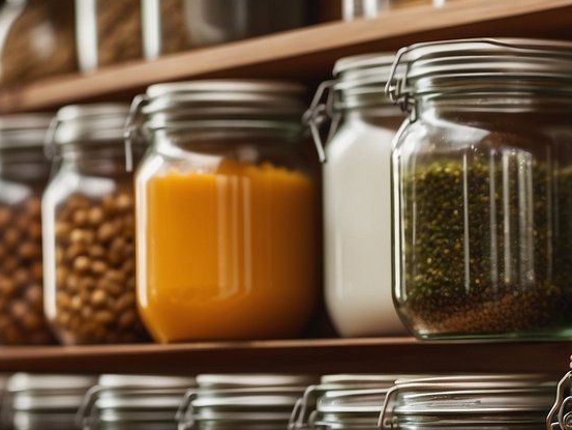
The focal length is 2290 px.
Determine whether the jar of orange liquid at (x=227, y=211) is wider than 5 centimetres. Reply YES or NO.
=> YES
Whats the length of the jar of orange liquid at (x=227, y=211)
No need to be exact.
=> 17 centimetres
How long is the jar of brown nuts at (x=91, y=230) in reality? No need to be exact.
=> 16 centimetres
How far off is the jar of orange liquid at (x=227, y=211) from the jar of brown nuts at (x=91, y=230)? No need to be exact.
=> 12 centimetres
